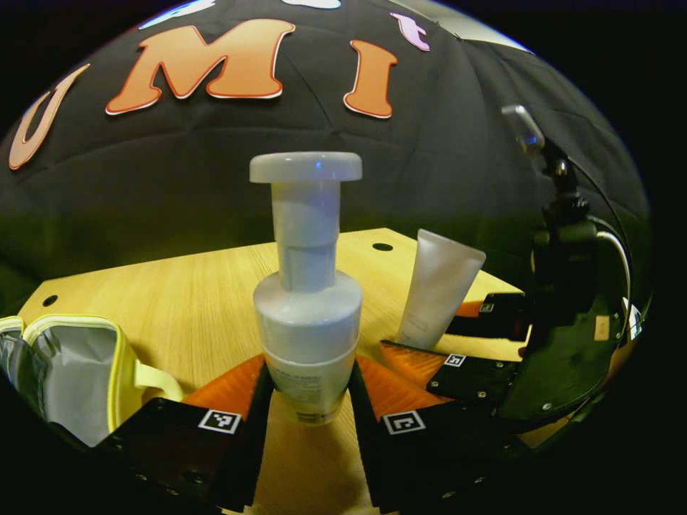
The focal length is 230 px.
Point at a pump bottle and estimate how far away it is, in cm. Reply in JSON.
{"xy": [308, 314], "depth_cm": 8.1}
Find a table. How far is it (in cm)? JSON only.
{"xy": [191, 300], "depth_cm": 36.6}
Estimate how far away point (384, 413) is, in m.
0.072
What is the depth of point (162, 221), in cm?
43.9
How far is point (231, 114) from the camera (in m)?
0.367
